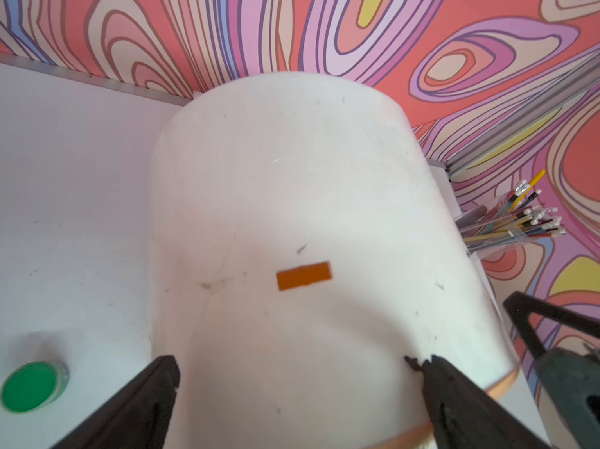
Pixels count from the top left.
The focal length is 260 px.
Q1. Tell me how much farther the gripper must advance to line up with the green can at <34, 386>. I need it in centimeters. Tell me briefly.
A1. 6.7 cm in the pointing direction.

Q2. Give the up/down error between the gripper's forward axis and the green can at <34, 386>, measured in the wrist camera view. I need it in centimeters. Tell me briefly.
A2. Roughly 11.1 cm down.

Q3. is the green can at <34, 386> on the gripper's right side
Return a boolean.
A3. False

